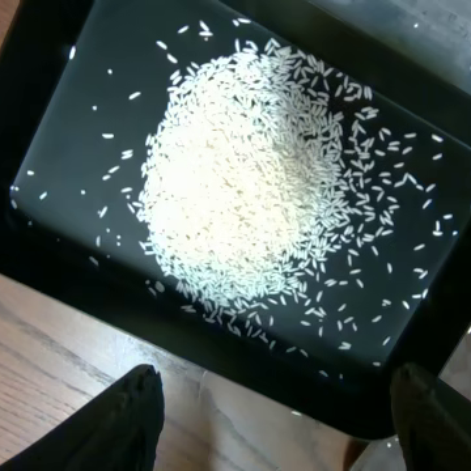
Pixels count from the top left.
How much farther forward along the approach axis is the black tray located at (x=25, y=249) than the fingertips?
~6 inches
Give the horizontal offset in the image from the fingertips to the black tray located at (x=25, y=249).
6 inches to the left
